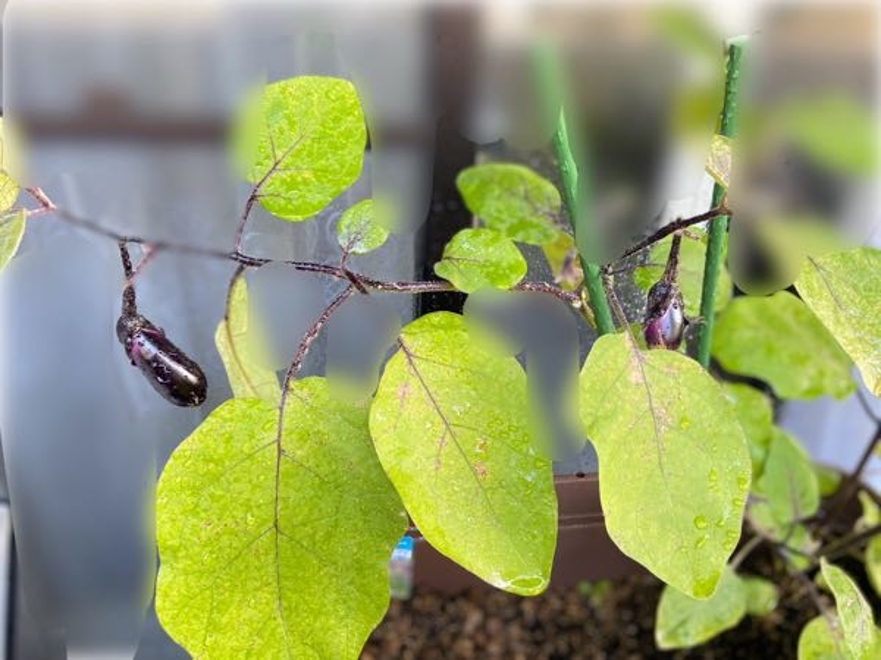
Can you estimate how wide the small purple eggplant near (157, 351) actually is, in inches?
0.9

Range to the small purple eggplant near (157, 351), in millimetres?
671

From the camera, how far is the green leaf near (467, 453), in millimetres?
653

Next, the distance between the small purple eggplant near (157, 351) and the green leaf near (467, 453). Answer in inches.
6.4

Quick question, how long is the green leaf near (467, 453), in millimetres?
142

